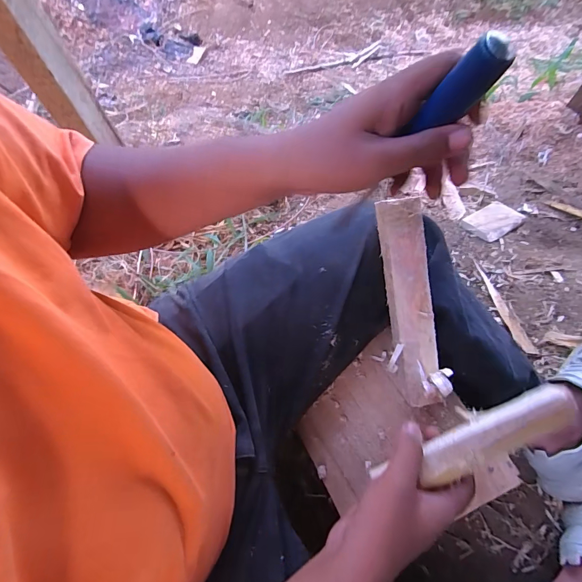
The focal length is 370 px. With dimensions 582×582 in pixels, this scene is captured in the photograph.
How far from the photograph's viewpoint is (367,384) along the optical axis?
1.614 feet

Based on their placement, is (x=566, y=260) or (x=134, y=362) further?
(x=566, y=260)

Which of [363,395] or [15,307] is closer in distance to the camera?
[15,307]

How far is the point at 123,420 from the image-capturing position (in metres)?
0.23

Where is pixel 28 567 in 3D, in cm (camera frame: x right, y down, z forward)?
(-14.0, 14.7, 19.8)

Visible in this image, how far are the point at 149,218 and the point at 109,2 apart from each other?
219.0 centimetres

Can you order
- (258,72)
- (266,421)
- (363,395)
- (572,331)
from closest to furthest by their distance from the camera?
(266,421) → (363,395) → (572,331) → (258,72)

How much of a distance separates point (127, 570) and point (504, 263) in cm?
94.1

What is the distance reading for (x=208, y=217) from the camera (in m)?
0.32

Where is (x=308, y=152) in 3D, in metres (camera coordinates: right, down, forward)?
(0.013, -0.098, 0.264)

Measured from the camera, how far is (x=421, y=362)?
1.383 ft

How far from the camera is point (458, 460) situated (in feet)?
1.04

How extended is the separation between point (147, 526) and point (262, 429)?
0.16 metres

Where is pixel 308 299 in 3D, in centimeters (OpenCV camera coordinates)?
(2.0, 1.0, 43.5)

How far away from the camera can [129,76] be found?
1.51 meters

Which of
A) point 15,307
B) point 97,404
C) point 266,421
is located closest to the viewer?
point 15,307

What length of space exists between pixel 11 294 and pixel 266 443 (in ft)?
0.93

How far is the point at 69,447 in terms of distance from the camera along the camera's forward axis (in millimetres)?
214

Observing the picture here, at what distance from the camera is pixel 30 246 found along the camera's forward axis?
0.697 feet

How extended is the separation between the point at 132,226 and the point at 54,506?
0.676 ft

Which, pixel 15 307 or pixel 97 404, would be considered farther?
pixel 97 404

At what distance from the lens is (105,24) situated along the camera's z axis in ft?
5.71

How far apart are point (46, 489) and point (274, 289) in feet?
0.91
